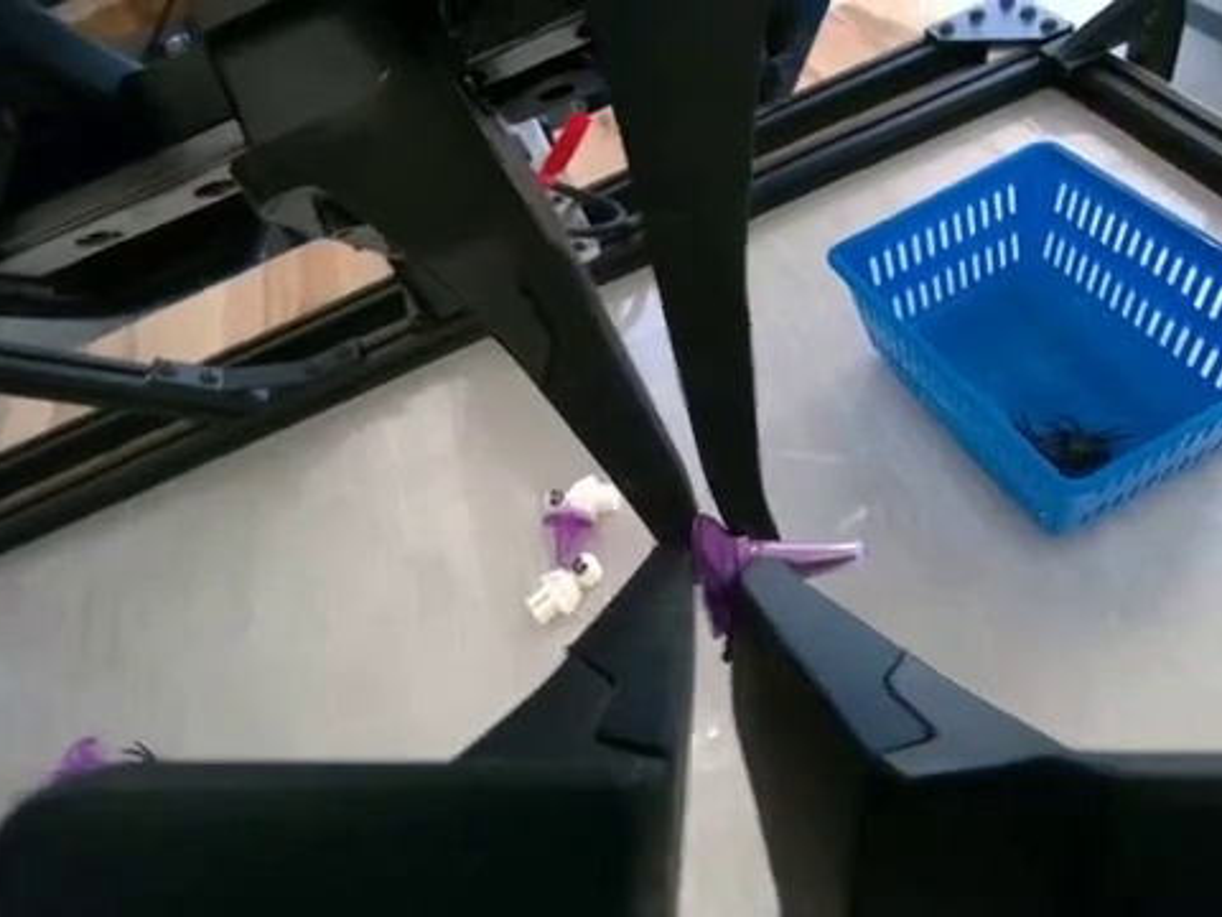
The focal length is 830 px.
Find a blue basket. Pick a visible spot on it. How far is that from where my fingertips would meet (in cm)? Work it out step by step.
Where the fingertips would meet: pixel (725, 596), depth ≈ 10.9 cm
Blue basket: pixel (1067, 317), depth ≈ 36.6 cm
Forward = object depth - fingertip depth = 36.6 - 10.9 = 25.7 cm
Right of the fingertips ≈ 17.8 cm
Down from the fingertips ≈ -8.0 cm
Straight-line distance = √(forward² + right² + down²) = √(25.7² + 17.8² + (-8.0)²) = 32.3 cm
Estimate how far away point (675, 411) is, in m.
0.407
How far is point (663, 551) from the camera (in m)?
0.106
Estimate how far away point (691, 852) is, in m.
0.282
